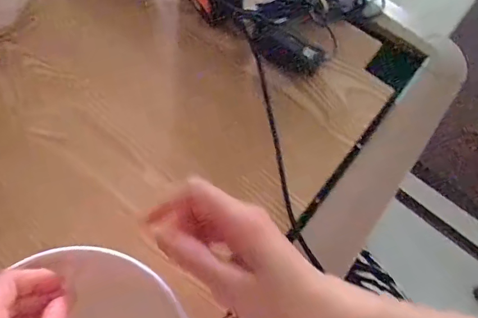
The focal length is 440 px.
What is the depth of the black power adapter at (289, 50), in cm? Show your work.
Edge pixels: (252, 32), (319, 68)
Real span ≈ 8.4 cm
Span in the image = sqrt((319 - 252)^2 + (68 - 32)^2) = 76 px
Distance from the camera = focal length * real span / span in the image = 440 * 8.4 / 76 = 48.6 cm
